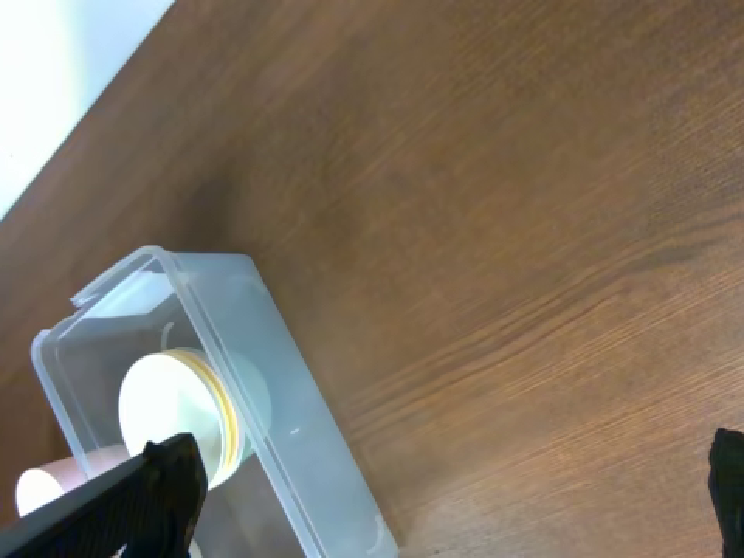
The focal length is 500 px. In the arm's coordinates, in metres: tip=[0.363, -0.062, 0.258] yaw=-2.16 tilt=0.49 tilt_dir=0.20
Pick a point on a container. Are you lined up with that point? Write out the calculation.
Container: pixel (327, 518)
Where the gripper would land: (587, 296)
Gap right in the image: about -0.174 m
Gap up in the image: about -0.168 m
Image right, in the arm's axes = (cos(yaw), sin(yaw)) = (cos(-2.16), sin(-2.16)) = (-0.556, -0.831)
Image up, in the arm's axes = (-sin(yaw), cos(yaw)) = (0.831, -0.556)
Move = gap right * image right + gap up * image up = -0.174 * (-0.556, -0.831) + (-0.168) * (0.831, -0.556) = (-0.043, 0.238) m
New position = tip + move = (0.363, -0.062) + (-0.043, 0.238) = (0.320, 0.176) m
Length of the move = sqrt((-0.043)^2 + 0.238^2) = 0.242 m
Lined up (within 0.02 m)? 0.242 >= 0.02, so no
